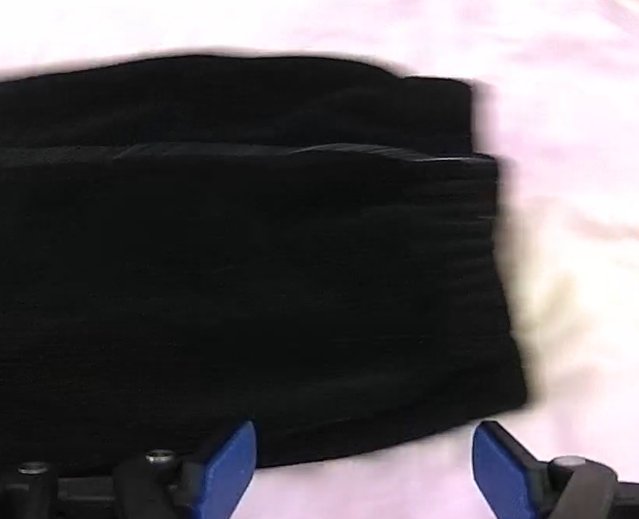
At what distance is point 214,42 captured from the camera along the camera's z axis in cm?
30.6

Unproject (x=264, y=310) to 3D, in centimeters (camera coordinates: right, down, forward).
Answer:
(-2.1, 2.0, 22.2)

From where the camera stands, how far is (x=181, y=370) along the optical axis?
208mm

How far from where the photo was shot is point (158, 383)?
0.673 feet

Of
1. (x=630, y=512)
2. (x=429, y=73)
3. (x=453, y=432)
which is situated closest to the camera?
(x=630, y=512)

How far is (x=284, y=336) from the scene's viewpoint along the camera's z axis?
0.715ft

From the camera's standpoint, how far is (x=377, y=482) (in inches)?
7.69

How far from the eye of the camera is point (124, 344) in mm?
211

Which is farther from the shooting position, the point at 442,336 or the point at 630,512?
the point at 442,336

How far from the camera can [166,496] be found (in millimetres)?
83

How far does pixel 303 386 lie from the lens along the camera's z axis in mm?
209

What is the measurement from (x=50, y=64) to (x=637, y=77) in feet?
1.164

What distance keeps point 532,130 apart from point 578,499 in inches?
9.76

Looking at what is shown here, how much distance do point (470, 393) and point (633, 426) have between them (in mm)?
73

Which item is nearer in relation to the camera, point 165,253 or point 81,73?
point 165,253

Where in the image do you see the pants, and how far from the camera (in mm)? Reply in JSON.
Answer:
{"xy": [126, 269], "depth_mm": 224}

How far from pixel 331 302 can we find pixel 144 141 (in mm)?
115

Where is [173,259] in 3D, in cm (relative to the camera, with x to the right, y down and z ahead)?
(-5.8, 0.0, 22.7)
